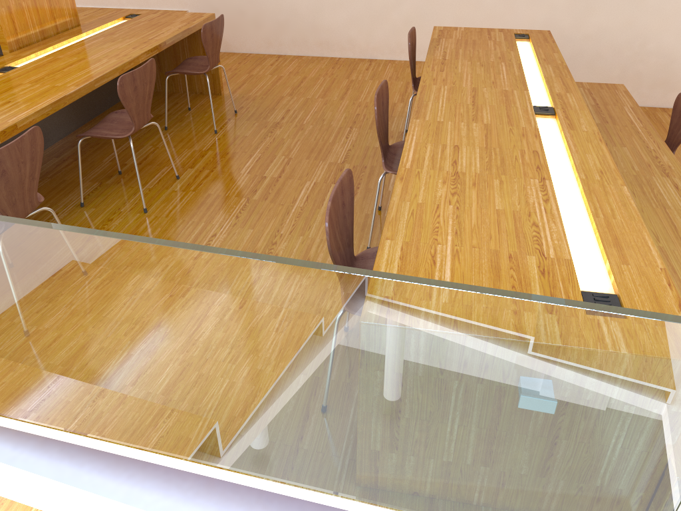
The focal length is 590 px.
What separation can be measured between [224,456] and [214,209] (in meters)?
1.64

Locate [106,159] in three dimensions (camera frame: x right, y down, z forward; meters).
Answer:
(-1.45, -0.59, 3.64)

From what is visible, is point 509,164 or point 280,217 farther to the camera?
point 280,217

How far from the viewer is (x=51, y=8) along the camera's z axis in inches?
149

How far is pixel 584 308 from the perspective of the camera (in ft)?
3.74

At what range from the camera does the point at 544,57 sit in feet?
10.9

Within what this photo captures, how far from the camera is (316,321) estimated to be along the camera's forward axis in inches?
52.7

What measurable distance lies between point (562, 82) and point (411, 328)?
2.14 metres

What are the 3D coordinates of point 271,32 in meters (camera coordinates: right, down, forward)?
(-0.66, -2.12, 5.63)

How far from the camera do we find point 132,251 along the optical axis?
1.37m

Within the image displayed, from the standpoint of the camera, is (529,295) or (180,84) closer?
(529,295)

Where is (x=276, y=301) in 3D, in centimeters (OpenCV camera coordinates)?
(-15, 10, 134)

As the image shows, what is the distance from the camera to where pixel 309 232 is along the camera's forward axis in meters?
2.89

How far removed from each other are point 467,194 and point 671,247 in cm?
91

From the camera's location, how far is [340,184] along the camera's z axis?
1.79 metres

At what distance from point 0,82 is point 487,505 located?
2930mm

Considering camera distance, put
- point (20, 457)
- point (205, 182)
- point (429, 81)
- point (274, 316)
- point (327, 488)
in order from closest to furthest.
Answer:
point (274, 316) < point (327, 488) < point (20, 457) < point (429, 81) < point (205, 182)

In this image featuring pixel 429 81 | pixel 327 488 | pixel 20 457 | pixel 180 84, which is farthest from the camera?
pixel 180 84

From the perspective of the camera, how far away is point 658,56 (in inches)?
202

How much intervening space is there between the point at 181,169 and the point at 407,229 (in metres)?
2.17

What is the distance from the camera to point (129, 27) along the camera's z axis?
399 centimetres

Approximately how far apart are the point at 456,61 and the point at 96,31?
2446mm

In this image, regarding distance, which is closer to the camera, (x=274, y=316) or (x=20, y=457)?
(x=274, y=316)
